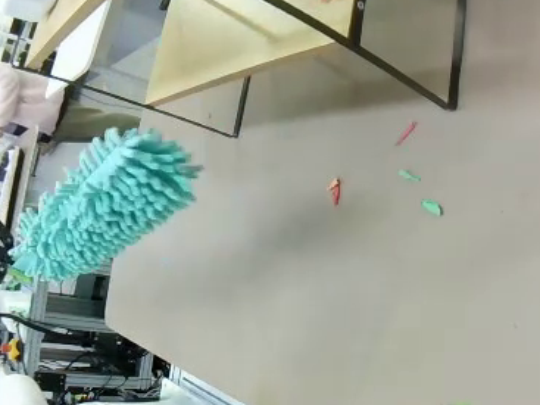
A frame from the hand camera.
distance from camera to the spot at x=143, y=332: 95 centimeters
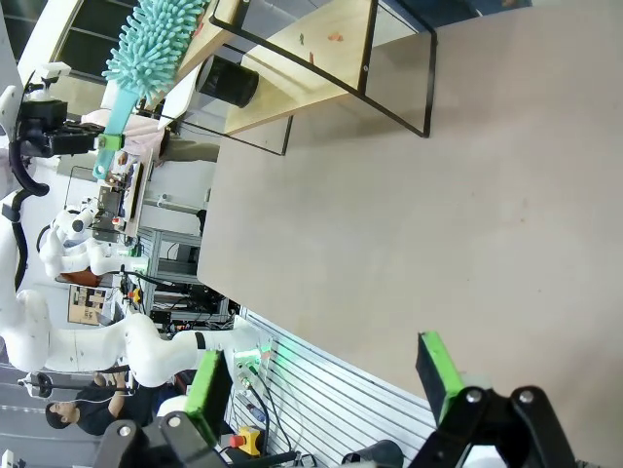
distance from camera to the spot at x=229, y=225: 99 centimeters
